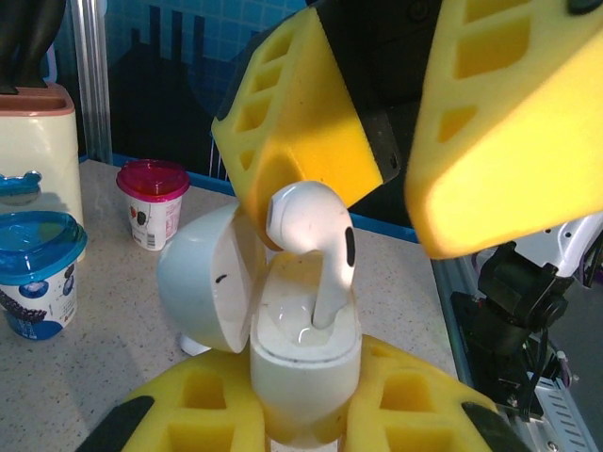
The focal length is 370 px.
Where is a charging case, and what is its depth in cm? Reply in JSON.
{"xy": [220, 292], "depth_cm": 6.4}
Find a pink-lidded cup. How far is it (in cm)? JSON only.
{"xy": [154, 185], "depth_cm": 47.7}
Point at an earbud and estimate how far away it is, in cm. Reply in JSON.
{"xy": [308, 218], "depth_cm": 6.4}
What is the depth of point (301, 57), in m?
0.090
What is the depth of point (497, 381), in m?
0.431
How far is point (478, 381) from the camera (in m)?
0.426
